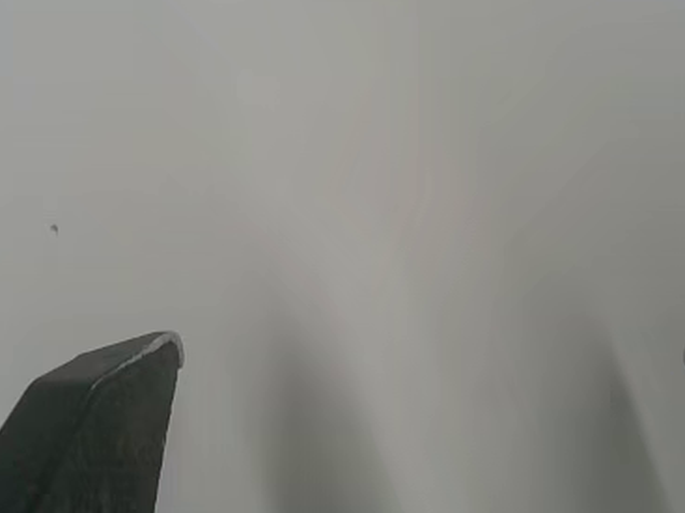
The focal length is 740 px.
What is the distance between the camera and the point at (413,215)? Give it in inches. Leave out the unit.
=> 5.4
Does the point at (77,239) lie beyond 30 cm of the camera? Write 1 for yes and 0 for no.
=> 0
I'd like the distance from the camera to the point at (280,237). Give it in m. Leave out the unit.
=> 0.143
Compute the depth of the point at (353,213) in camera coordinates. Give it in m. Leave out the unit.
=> 0.140
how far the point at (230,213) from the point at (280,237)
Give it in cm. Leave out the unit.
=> 1.2
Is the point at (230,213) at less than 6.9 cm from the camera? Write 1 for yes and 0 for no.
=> 0
